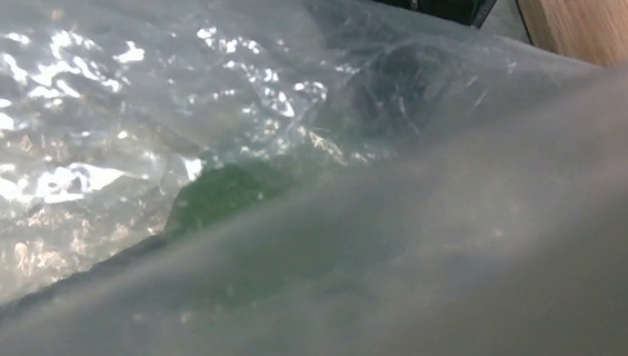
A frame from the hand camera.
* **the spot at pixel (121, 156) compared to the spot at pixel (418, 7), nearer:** the spot at pixel (418, 7)
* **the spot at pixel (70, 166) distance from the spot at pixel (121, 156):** 1.7 centimetres
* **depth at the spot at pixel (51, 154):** 16.7 centimetres
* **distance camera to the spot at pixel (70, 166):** 16.7 centimetres
